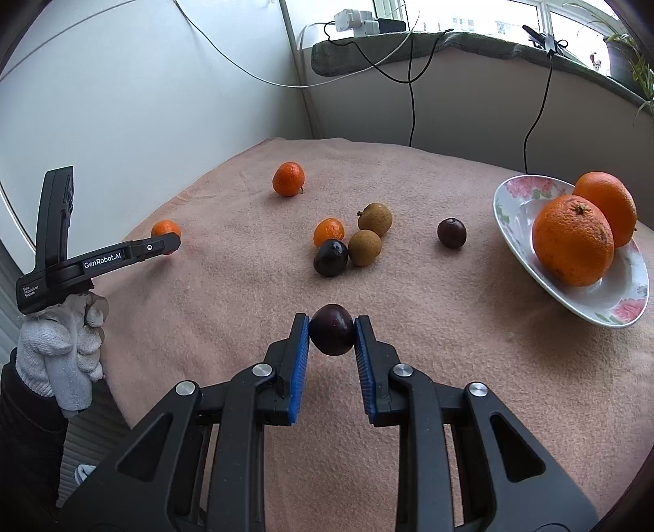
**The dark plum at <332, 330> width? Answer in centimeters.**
2.3 cm wide.

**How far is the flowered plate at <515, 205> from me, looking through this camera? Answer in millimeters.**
Looks like 177 mm.

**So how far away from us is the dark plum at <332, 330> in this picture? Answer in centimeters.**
It's roughly 10.6 cm from the lens.

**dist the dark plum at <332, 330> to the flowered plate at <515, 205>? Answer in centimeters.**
Around 19.7 cm, point to point.

